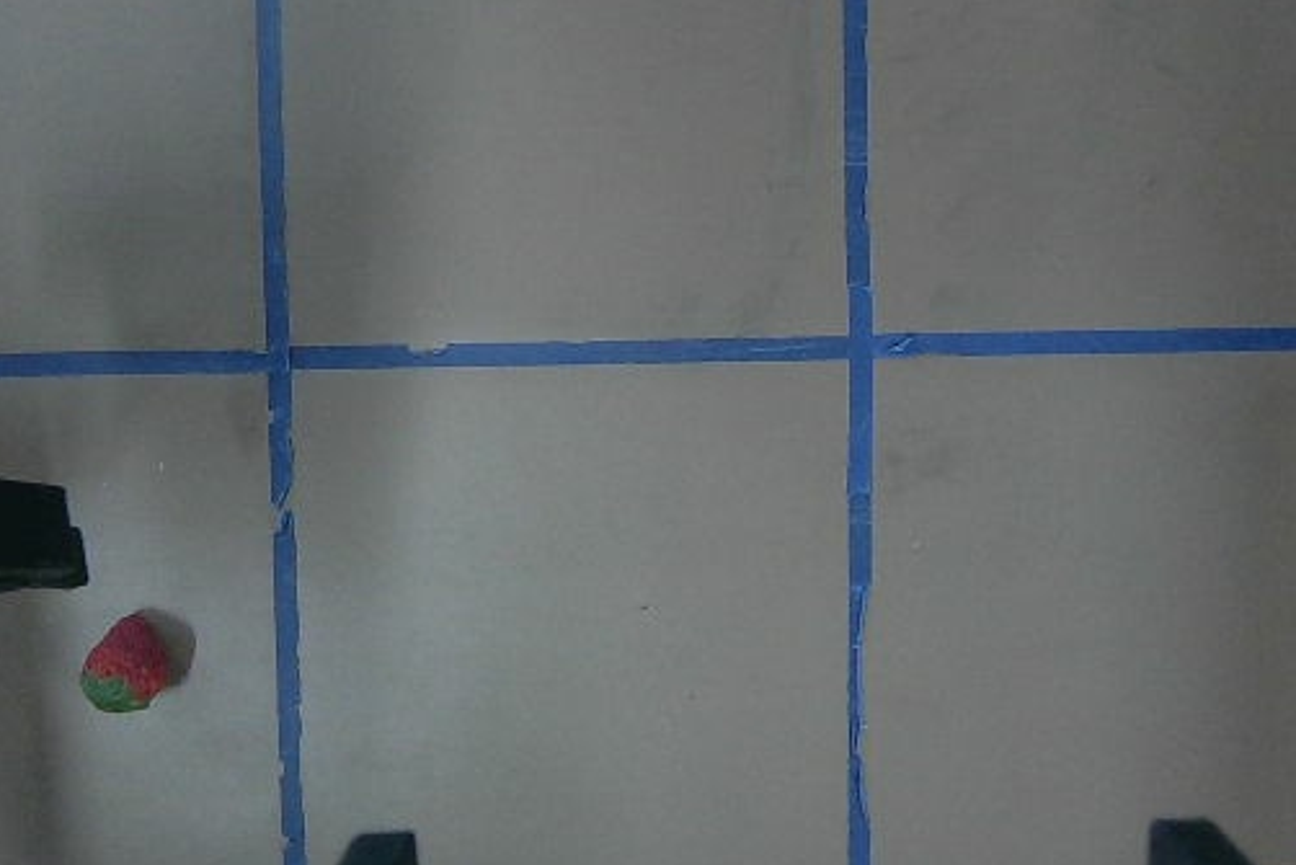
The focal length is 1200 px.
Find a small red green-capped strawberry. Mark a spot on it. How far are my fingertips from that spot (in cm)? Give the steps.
Where the fingertips would meet: pixel (776, 856), depth: about 16.0 cm
Small red green-capped strawberry: pixel (127, 667), depth: about 48.4 cm
Forward = object depth - fingertip depth = 48.4 - 16.0 = 32.4 cm
Right of the fingertips: about -23.7 cm
Down from the fingertips: about 4.0 cm
Straight-line distance = sqrt(forward^2 + right^2 + down^2) = sqrt(32.4^2 + (-23.7)^2 + 4.0^2) = 40.3 cm
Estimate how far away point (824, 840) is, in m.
0.52
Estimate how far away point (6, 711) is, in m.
0.51
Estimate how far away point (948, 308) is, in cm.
50.5
